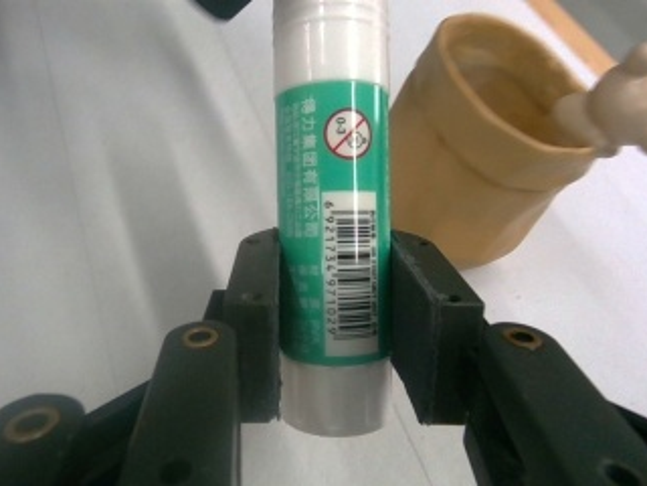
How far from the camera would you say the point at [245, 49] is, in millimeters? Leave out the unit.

251

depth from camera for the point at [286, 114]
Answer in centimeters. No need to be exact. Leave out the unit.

9

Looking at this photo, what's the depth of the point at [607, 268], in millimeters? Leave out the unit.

248

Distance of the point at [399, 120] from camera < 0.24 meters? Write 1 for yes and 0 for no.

1

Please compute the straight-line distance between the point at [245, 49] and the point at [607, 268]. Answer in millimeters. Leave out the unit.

235

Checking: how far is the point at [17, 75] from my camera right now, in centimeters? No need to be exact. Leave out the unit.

19

